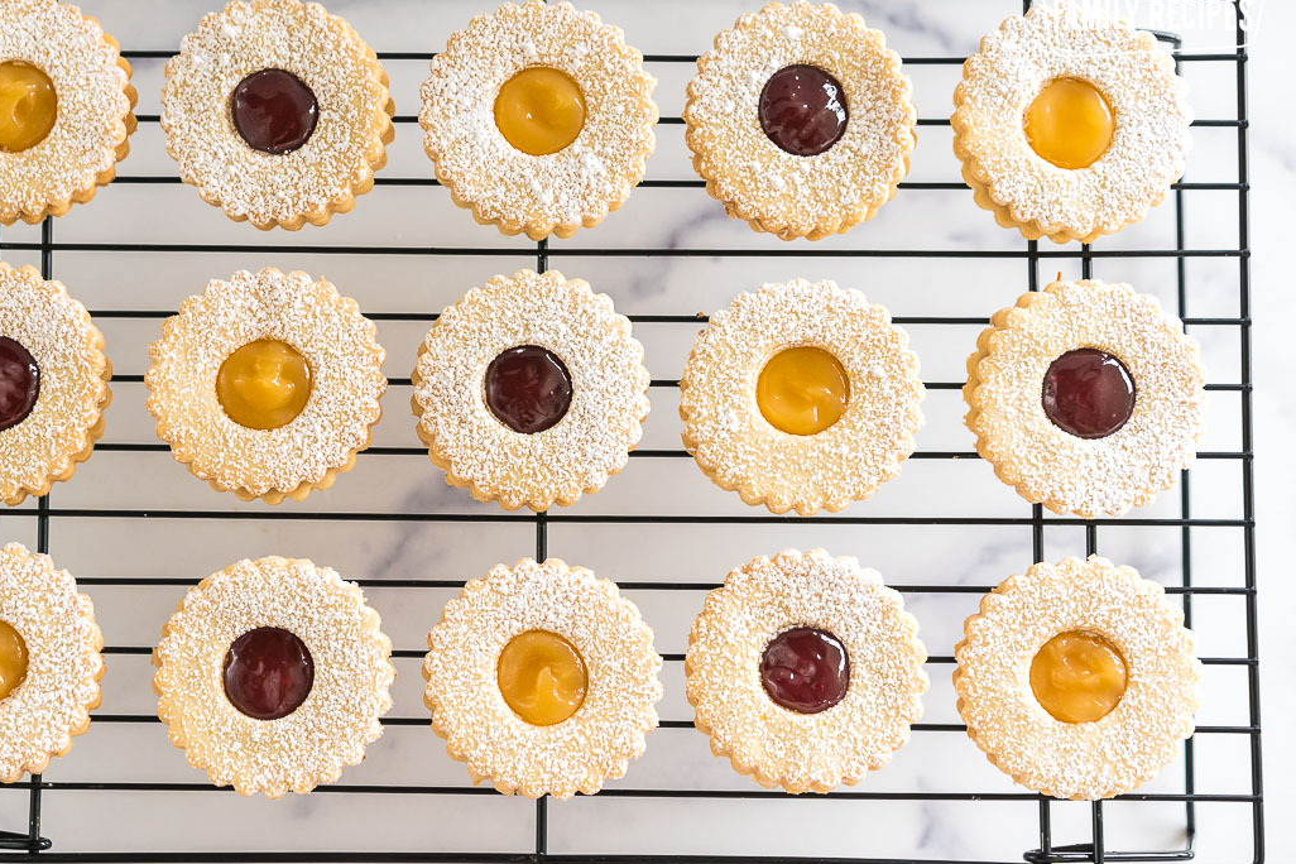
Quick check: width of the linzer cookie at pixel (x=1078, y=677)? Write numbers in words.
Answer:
Seven centimetres
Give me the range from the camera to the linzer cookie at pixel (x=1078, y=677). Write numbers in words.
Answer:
Thirty-seven centimetres
